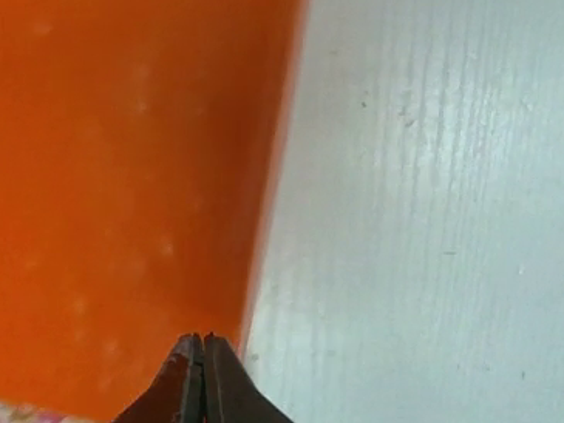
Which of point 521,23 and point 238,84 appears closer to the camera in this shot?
point 238,84

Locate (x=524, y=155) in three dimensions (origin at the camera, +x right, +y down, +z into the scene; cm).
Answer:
(7.7, -1.8, 22.7)

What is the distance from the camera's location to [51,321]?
0.595ft

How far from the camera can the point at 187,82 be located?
177mm

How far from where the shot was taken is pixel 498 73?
0.725 feet

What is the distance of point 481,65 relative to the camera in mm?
221

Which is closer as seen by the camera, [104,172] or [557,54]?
[104,172]

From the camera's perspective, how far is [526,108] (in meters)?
0.223

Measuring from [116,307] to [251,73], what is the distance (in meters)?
0.074

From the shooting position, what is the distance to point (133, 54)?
0.174 metres

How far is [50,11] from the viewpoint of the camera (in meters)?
0.171

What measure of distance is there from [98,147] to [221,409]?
100mm

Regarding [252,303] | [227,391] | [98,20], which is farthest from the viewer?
[252,303]

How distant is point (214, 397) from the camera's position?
0.102 metres

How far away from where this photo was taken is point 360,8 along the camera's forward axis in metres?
0.218

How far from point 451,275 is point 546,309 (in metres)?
0.035

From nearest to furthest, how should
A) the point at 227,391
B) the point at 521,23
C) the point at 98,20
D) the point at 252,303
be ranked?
1. the point at 227,391
2. the point at 98,20
3. the point at 521,23
4. the point at 252,303

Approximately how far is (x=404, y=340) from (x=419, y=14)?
0.112 meters

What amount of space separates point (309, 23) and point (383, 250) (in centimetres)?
8.0

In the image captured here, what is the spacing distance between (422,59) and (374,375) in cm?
11.4

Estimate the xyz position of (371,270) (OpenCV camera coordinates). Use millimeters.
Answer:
(31, 22, 240)

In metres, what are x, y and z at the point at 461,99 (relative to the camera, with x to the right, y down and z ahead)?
(0.056, -0.035, 0.223)

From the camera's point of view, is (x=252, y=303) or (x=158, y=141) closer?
(x=158, y=141)
